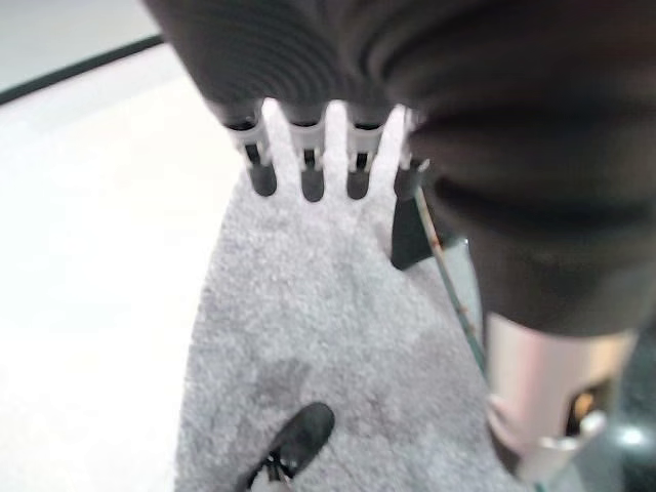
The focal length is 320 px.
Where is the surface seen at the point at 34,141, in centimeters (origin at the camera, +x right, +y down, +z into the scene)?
(-73.1, -29.3, 76.4)

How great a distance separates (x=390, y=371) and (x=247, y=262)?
36.4 centimetres

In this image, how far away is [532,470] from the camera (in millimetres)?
83

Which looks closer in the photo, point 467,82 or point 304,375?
point 467,82

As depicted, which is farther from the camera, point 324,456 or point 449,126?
point 324,456

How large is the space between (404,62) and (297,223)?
69.1cm

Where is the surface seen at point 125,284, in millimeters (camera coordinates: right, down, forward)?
(-418, 42, 635)

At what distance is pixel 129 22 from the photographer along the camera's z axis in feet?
2.833

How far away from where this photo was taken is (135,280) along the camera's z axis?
2.098ft

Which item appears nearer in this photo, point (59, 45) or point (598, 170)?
point (598, 170)

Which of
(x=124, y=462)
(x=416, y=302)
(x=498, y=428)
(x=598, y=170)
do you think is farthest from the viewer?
(x=416, y=302)

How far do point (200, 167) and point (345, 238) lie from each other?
1.284 feet

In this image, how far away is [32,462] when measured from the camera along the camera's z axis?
494 millimetres

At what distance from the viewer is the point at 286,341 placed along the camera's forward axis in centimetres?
61.5

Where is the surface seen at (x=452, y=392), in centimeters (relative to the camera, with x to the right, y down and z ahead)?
(21.9, 24.2, 60.1)

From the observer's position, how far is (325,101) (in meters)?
0.066

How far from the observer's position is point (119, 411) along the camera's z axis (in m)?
0.539

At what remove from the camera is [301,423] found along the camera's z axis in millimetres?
531

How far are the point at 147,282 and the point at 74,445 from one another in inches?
11.46

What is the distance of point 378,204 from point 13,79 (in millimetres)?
991

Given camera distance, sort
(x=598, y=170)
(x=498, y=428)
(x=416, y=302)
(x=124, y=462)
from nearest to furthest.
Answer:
(x=598, y=170)
(x=498, y=428)
(x=124, y=462)
(x=416, y=302)

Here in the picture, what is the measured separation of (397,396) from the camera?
0.588m

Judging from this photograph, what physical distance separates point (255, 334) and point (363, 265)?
0.869 ft
